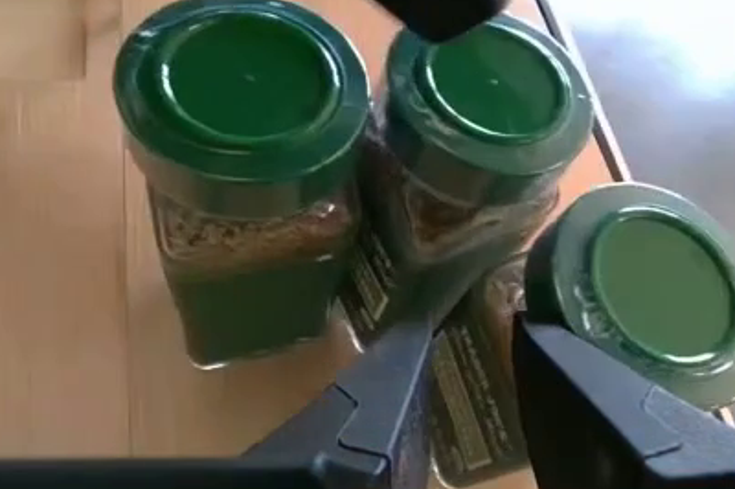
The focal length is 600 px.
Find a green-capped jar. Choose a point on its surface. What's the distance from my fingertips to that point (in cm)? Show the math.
Where the fingertips would meet: pixel (477, 331), depth ≈ 10.9 cm
Green-capped jar: pixel (239, 72), depth ≈ 10.7 cm
Forward = object depth - fingertip depth = 10.7 - 10.9 = -0.2 cm
Right of the fingertips ≈ -4.3 cm
Down from the fingertips ≈ -4.7 cm
Distance = √(forward² + right² + down²) = √((-0.2)² + (-4.3)² + (-4.7)²) = 6.4 cm
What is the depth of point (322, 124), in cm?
10.6
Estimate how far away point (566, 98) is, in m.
0.123
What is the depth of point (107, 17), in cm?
28.9
